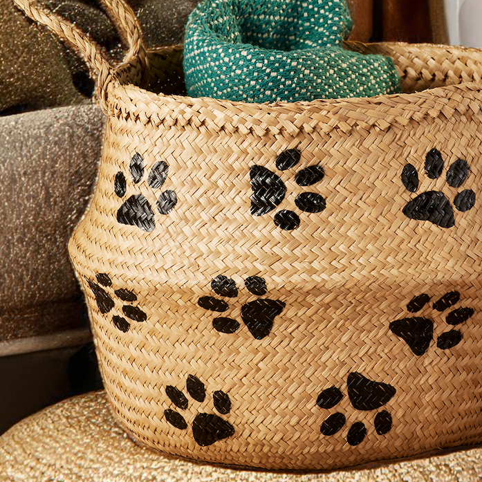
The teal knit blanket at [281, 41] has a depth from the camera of 115.8 centimeters.
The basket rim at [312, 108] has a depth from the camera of 97.7 centimeters.
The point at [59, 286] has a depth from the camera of 111.1 centimeters.
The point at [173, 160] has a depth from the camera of 98.9 centimeters.
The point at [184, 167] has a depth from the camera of 98.6 centimeters.
